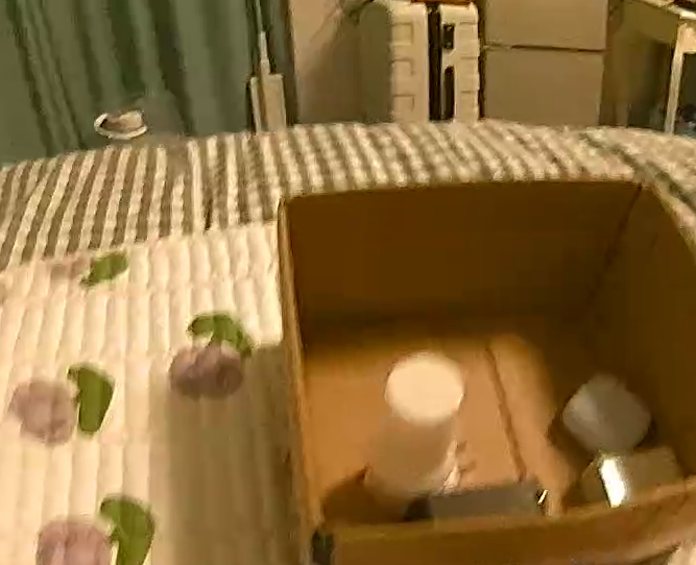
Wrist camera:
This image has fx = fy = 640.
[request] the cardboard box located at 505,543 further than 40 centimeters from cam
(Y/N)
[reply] N
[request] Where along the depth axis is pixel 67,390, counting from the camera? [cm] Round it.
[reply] approx. 35 centimeters
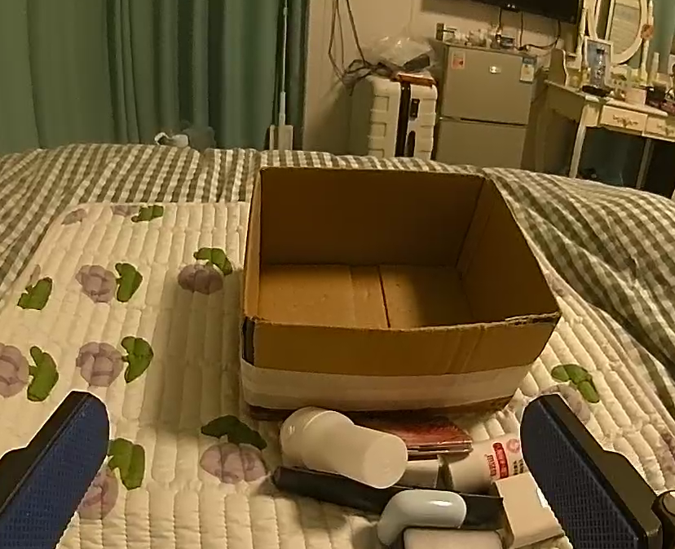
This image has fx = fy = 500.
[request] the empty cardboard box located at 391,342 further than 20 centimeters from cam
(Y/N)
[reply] Y
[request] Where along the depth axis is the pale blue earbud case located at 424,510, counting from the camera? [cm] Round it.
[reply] approx. 26 centimeters
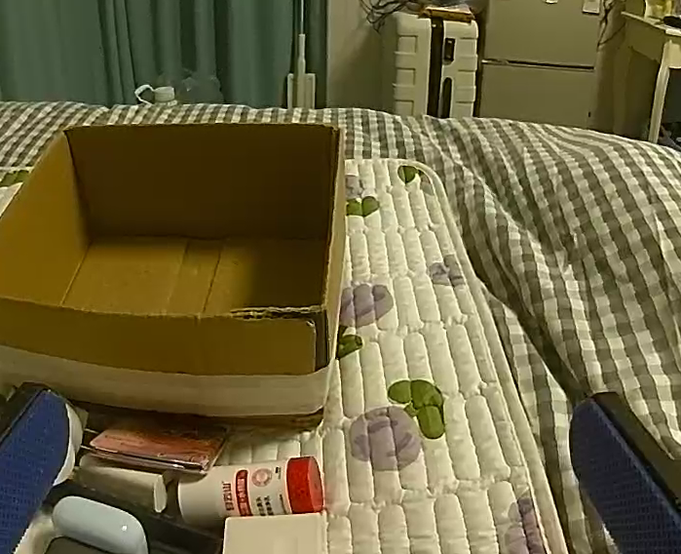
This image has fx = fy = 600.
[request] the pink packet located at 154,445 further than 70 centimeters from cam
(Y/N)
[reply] N
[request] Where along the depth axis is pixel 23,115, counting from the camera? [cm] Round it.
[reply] approx. 67 centimeters
